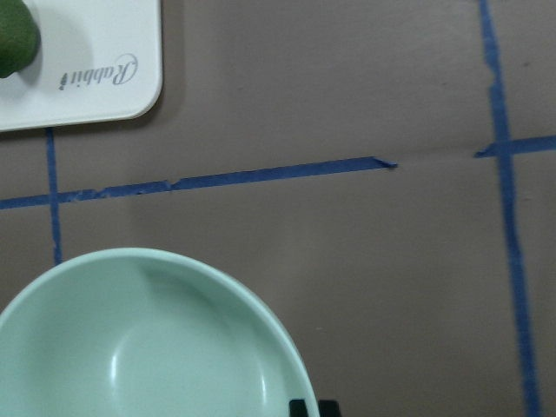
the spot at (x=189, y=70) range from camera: 36 centimetres
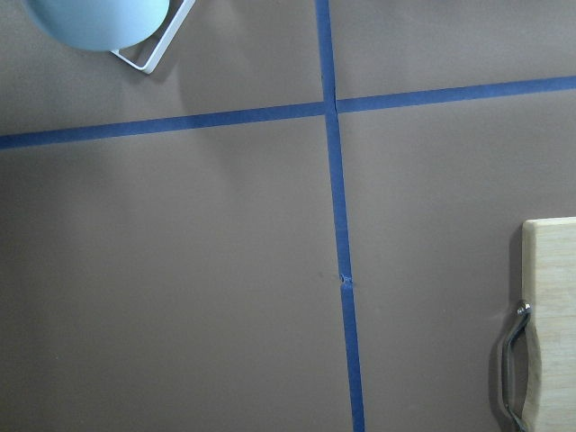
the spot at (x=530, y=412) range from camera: 33 centimetres
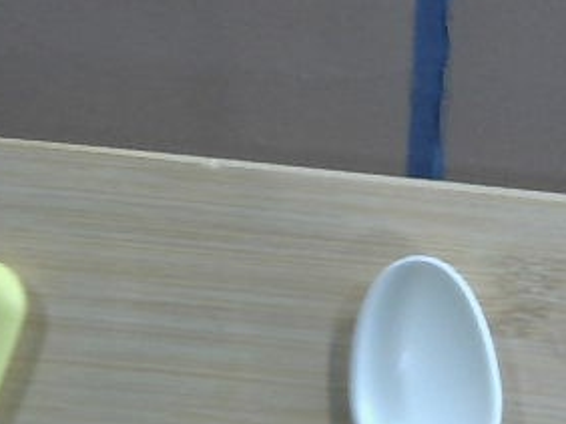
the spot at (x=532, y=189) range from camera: 24 centimetres
